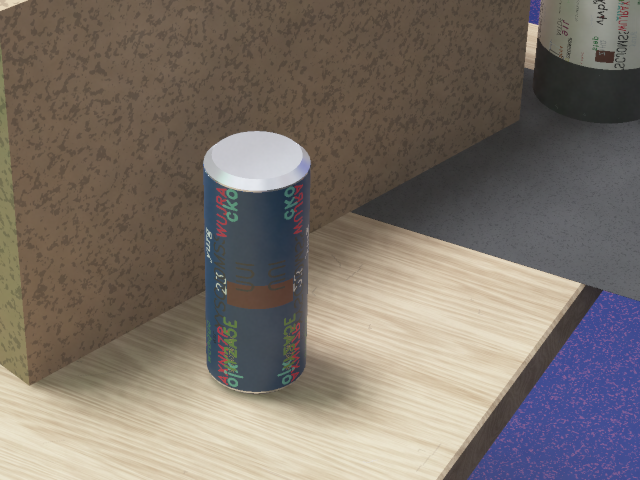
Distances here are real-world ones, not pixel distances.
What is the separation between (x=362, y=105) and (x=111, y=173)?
191 millimetres

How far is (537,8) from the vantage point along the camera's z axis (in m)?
2.680

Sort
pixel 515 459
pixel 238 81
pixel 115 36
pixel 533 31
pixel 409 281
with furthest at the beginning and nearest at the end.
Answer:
pixel 515 459 → pixel 533 31 → pixel 409 281 → pixel 238 81 → pixel 115 36

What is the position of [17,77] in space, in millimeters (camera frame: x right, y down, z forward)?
(-143, -77, 883)

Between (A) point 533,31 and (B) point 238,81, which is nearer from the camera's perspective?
(B) point 238,81

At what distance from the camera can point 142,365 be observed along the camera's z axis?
0.998 metres

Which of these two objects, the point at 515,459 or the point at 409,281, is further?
the point at 515,459

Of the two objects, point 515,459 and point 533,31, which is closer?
point 533,31

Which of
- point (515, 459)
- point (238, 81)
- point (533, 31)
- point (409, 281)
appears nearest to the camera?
point (238, 81)

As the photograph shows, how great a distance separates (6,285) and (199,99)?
140 mm

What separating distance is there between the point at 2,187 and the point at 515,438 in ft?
3.497

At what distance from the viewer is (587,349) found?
2.022 meters

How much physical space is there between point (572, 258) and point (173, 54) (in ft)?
0.921

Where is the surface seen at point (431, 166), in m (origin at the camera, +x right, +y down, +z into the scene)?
(0.070, -0.046, 1.167)

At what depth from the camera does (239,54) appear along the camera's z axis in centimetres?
99.1

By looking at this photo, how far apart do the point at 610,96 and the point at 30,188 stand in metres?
0.442

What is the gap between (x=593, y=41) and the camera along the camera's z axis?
46.68 inches

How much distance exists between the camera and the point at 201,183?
1013 mm

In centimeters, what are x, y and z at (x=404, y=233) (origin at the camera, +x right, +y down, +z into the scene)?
(5.0, -0.4, 110.7)

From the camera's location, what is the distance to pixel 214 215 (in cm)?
92.3

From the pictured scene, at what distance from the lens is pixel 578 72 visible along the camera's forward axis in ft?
3.943

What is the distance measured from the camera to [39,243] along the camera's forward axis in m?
0.941

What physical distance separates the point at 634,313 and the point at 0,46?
4.333 feet
